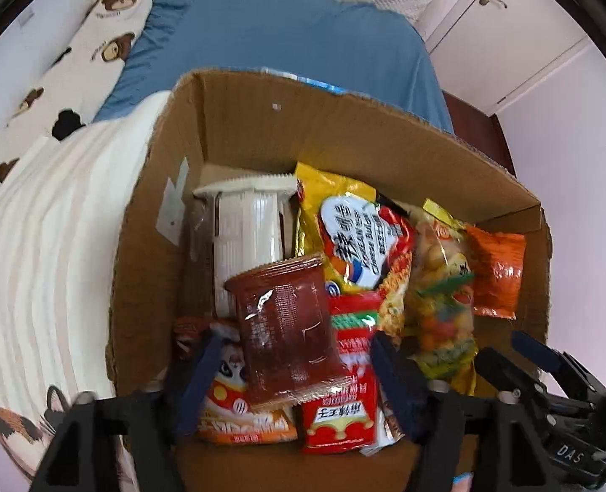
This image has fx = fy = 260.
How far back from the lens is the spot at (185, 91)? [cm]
10.9
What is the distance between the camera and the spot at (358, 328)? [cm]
17.5
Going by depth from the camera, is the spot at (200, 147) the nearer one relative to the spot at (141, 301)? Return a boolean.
false
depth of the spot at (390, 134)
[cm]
15.4
